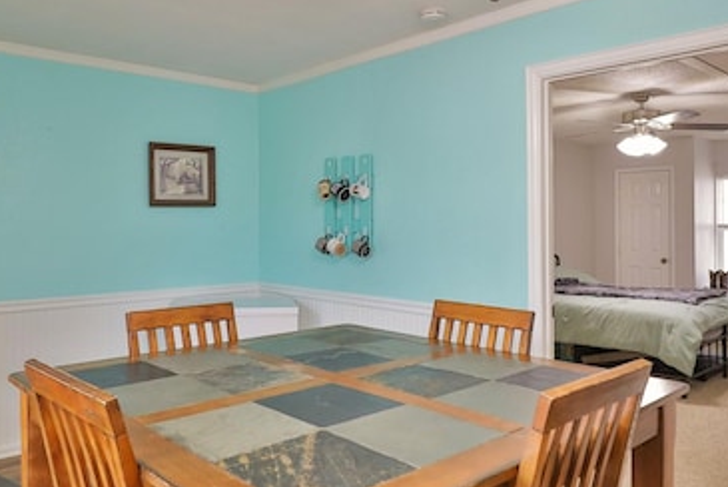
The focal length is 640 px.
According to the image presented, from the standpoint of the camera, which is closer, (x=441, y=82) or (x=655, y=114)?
(x=441, y=82)

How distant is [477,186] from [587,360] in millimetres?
3066

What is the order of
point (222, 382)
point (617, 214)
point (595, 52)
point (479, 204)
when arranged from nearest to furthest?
1. point (222, 382)
2. point (595, 52)
3. point (479, 204)
4. point (617, 214)

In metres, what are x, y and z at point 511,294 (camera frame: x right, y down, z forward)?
(0.67, 0.23, 3.02)

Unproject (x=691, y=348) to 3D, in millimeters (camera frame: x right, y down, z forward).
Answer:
(2263, 720, 4667)

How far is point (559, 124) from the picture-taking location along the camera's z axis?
632cm

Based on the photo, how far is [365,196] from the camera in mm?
3706

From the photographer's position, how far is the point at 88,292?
3.64 metres

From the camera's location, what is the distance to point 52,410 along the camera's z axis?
1327 mm

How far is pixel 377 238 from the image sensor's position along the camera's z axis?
369cm

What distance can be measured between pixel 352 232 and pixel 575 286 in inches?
118

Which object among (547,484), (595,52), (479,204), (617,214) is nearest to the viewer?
(547,484)

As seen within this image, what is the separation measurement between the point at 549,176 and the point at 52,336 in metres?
2.73

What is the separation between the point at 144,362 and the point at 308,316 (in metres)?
2.17

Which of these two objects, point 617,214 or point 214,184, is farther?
point 617,214

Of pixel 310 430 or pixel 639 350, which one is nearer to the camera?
pixel 310 430

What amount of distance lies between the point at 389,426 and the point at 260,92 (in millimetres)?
3439

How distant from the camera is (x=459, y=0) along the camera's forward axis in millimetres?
2831

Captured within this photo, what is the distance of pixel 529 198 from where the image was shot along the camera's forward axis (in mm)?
2925

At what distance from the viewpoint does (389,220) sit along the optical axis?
3.61 metres

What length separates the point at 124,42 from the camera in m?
3.31

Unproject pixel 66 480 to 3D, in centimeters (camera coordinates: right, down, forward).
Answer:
(-67, 53, 145)

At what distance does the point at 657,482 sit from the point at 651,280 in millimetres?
6499
